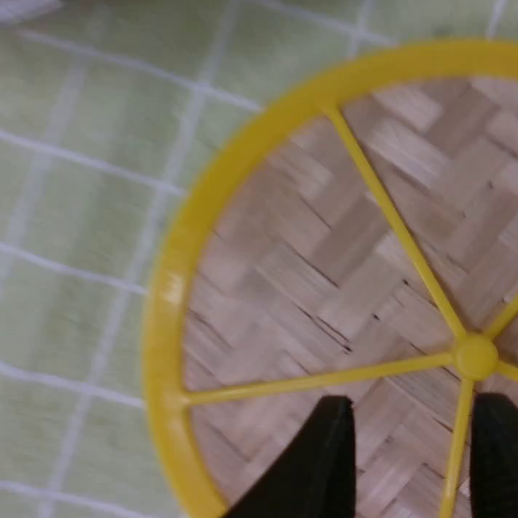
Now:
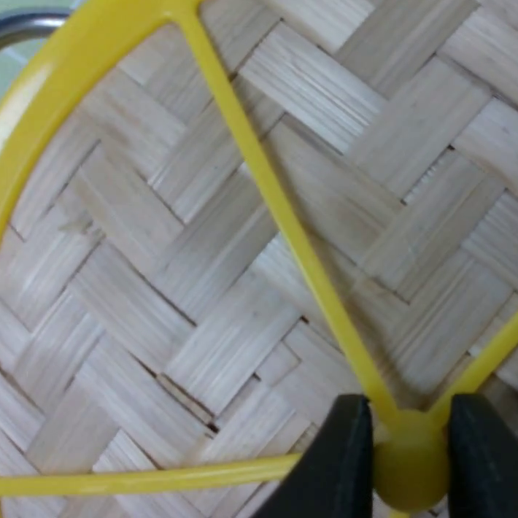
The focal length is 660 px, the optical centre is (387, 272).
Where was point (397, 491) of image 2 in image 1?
moved
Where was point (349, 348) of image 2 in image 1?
moved
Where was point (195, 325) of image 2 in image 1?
moved
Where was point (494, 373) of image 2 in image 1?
moved
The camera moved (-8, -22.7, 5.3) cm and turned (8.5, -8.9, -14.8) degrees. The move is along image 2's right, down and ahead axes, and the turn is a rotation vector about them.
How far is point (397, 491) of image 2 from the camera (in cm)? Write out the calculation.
In image 1: it moved, so can't triangulate
Depth by eye: about 10.4 cm
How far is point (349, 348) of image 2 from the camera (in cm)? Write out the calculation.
In image 1: it moved, so can't triangulate
Depth by eye: about 11.2 cm
